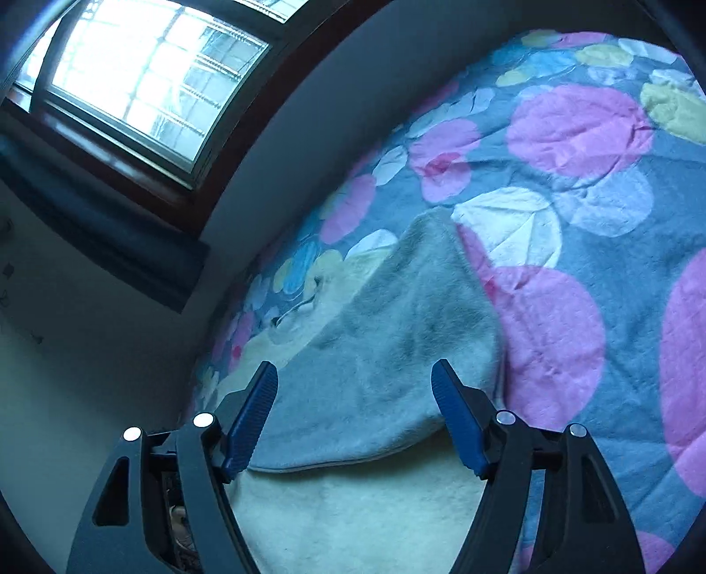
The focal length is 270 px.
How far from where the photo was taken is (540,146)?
18.6cm

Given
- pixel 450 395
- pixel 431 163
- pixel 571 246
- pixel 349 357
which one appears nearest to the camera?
pixel 450 395

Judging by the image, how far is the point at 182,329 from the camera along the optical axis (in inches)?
41.91

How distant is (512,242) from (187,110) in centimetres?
101.5

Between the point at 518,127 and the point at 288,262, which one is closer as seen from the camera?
the point at 518,127

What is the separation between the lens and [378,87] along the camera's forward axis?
0.501 metres

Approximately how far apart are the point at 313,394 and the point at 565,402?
232 mm

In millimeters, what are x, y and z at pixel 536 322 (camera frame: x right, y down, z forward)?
(113, 17, 140)

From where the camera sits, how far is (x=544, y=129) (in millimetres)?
186

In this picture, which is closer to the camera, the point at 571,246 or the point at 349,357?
the point at 571,246

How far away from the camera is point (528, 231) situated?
172mm

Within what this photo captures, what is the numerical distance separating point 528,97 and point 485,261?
0.248m

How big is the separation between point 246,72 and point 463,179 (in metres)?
0.717

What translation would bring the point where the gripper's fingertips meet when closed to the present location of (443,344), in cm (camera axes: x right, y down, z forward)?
(5.8, -0.4, 4.2)

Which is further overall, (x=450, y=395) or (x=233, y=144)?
(x=233, y=144)

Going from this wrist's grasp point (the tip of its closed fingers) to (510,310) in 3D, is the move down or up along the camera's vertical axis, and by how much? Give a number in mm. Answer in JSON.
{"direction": "up", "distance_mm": 26}

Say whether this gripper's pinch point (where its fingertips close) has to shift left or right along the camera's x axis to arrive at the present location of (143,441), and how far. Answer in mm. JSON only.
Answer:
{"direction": "left", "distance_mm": 70}

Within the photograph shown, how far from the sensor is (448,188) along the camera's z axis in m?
0.272

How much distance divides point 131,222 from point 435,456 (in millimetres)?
955

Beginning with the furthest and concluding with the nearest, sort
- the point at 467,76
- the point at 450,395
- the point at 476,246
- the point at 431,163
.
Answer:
the point at 467,76 > the point at 431,163 > the point at 476,246 > the point at 450,395

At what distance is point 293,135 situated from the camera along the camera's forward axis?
1.906 feet

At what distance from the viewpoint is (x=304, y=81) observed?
0.487 metres

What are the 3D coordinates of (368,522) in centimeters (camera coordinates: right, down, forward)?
(1.0, 16.5, 14.6)

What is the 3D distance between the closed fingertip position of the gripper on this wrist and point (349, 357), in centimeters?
12.6

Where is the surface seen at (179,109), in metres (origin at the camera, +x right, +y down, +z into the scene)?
(-0.601, -0.636, 0.622)

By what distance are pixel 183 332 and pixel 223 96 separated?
1009 millimetres

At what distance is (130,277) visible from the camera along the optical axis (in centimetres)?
64.0
